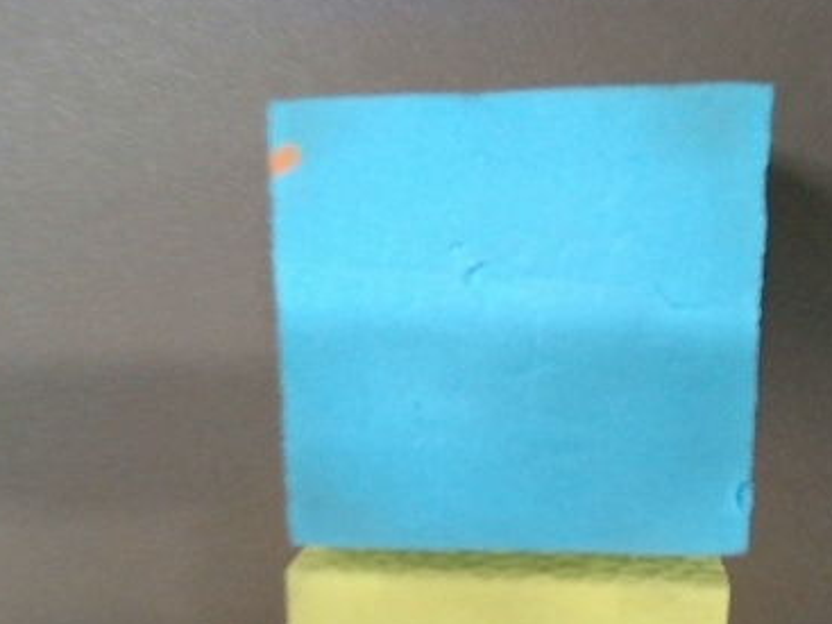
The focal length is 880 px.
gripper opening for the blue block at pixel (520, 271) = 58 millimeters.
